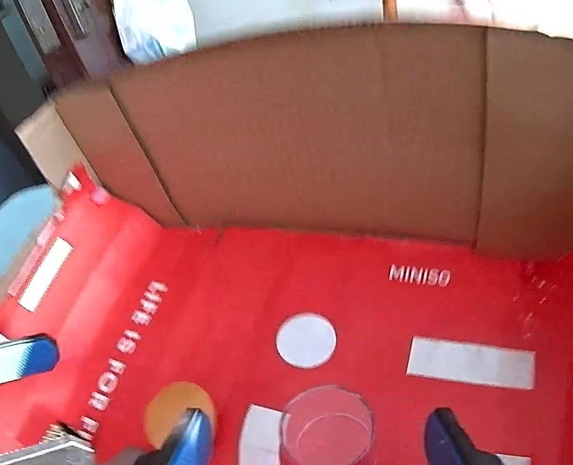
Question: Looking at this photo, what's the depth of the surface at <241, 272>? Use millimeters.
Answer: 252

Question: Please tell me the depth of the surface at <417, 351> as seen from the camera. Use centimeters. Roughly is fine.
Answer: 18

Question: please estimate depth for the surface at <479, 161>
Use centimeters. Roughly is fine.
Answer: 18

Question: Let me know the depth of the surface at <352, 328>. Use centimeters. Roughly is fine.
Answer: 20

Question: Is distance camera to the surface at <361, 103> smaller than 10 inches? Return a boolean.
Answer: true

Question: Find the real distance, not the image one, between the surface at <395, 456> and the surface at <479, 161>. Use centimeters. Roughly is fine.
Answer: 14

